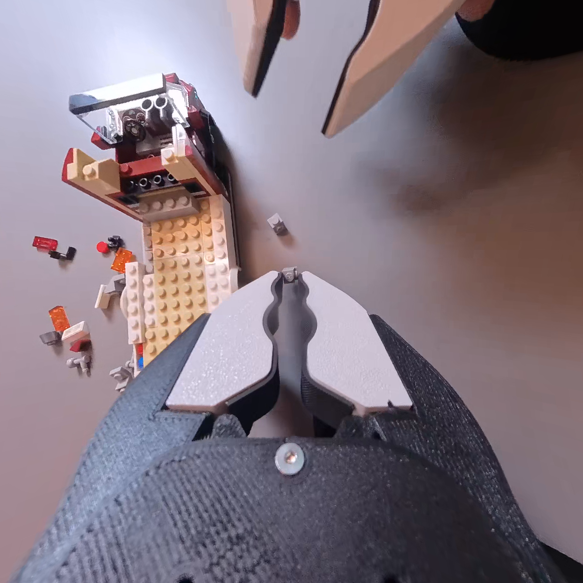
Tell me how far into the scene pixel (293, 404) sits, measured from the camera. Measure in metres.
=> I'd say 0.149 m.
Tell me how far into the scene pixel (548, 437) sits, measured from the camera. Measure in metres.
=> I'd say 0.130 m.
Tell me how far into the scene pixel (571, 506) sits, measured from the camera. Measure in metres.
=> I'd say 0.126 m.
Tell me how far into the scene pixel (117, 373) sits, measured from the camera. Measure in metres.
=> I'd say 0.157 m.
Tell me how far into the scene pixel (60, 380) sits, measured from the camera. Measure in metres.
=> I'd say 0.169 m.
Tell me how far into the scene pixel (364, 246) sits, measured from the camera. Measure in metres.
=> I'd say 0.154 m.
